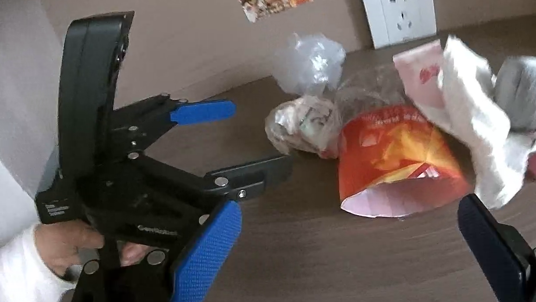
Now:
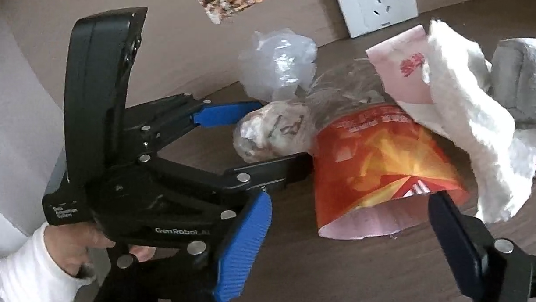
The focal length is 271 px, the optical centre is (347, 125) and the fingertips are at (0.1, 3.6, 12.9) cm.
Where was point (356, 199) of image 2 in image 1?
[378, 176]
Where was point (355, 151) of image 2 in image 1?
[379, 139]
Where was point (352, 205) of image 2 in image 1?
[374, 181]
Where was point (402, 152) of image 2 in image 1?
[418, 143]
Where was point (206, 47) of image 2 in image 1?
[241, 42]
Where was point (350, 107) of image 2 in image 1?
[374, 105]
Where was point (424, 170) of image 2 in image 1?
[434, 159]
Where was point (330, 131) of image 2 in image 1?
[358, 122]
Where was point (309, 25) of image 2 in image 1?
[338, 32]
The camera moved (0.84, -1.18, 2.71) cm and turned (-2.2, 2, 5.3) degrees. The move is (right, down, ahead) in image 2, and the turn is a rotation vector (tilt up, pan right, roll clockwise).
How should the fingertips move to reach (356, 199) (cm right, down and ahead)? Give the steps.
Same point in image 1: (378, 176)
Lens distortion: small
Without the rotation = (378, 176) rotated by (2.2, -2, -5.3) degrees = (372, 163)
Parallax in y = 163 − 199 = -36 px
Pixels from centre = 163 − 125 = 38 px
Depth = (focal length × move down − pixels from centre × move ahead) / parallax = (271 × (-1.18) − 38 × 2.71) / (-36) = (-319.78 − 102.98) / (-36) = -422.76 / (-36) = 11.7 cm
Right of the camera = (x − centre x) × depth / focal length = (356 − 347) × 11.7 / 271 = 0.4 cm
Down from the camera = (y − centre y) × depth / focal length = (199 − 125) × 11.7 / 271 = 3.2 cm
Offset = (right, down, depth) − fingertips = (0.4, 3.2, 11.7) − (0.1, 3.6, 12.9) = (0.3, -0.4, -1.2) cm
Between the fingers? yes
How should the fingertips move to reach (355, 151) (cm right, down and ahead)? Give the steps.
Same point in image 1: (379, 139)
Lens distortion: small
Without the rotation = (379, 139) rotated by (2.2, -2, -5.3) degrees = (370, 126)
Parallax in y = 126 − 151 = -25 px
Pixels from centre = 126 − 125 = 1 px
Depth = (focal length × move down − pixels from centre × move ahead) / parallax = (271 × (-1.18) − 1 × 2.71) / (-25) = (-319.78 − 2.71) / (-25) = -322.49 / (-25) = 12.9 cm
Right of the camera = (x − centre x) × depth / focal length = (355 − 347) × 12.9 / 271 = 0.4 cm
Down from the camera = (y − centre y) × depth / focal length = (151 − 125) × 12.9 / 271 = 1.2 cm
Offset = (right, down, depth) − fingertips = (0.4, 1.2, 12.9) − (0.1, 3.6, 12.9) = (0.3, -2.4, 0.0) cm
Between the fingers? no
